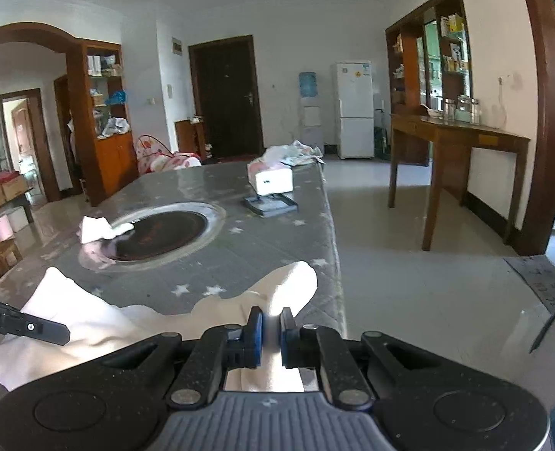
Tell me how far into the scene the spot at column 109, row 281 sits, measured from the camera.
about 387 millimeters

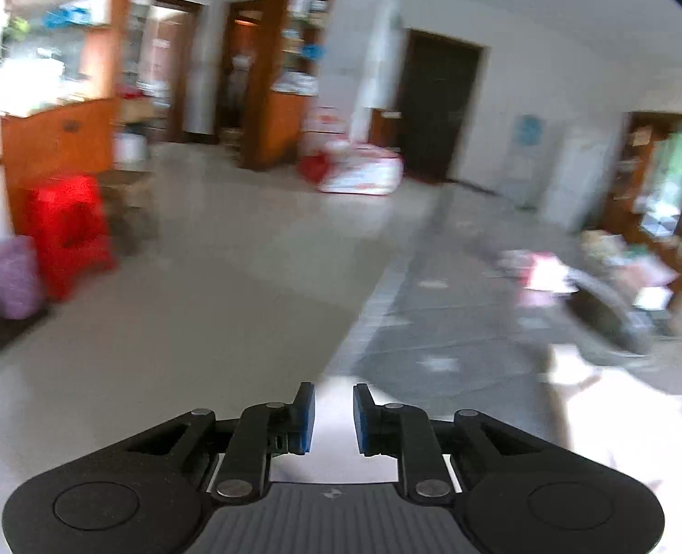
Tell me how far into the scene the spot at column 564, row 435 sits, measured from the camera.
about 225 millimeters

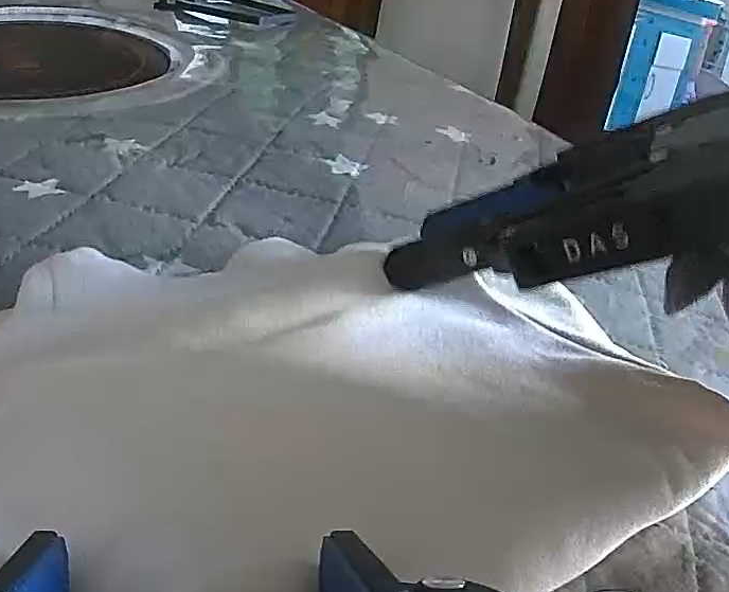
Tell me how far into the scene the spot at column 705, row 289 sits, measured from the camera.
about 248 millimeters

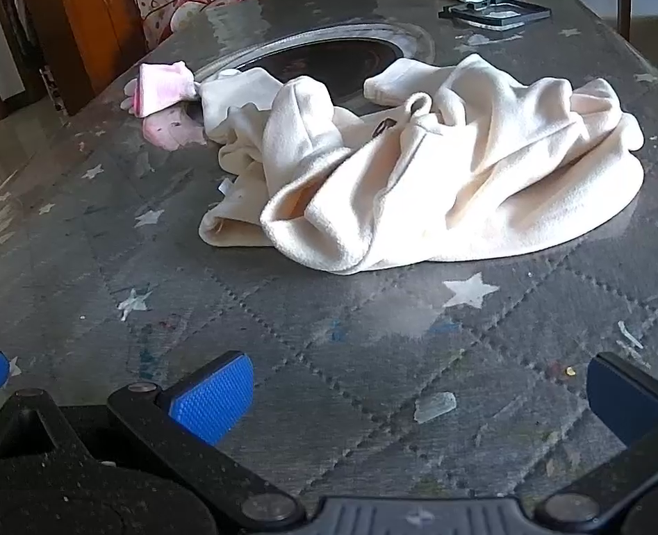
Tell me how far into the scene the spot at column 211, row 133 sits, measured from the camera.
about 416 millimeters

